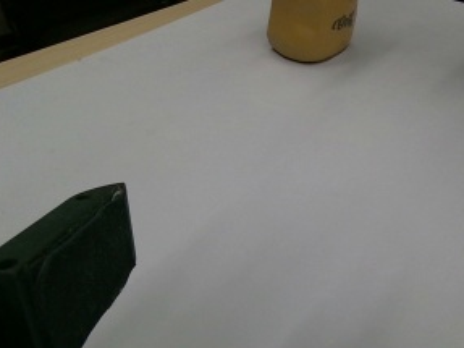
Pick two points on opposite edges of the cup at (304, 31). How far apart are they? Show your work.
Actual span ≈ 7.6 cm
Endpoints: (267, 31), (351, 31)
Span in pixels = 351 - 267 = 84 px
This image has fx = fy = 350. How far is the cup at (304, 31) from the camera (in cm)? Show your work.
Depth = focal length * actual span / span in pixels = 350 * 7.6 / 84 = 31.7 cm
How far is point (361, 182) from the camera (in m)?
0.216
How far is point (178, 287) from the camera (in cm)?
16.5
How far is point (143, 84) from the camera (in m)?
0.291
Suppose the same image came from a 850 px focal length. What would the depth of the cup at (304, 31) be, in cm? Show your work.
Depth = focal length * actual span / span in pixels = 850 * 7.6 / 84 = 76.9 cm
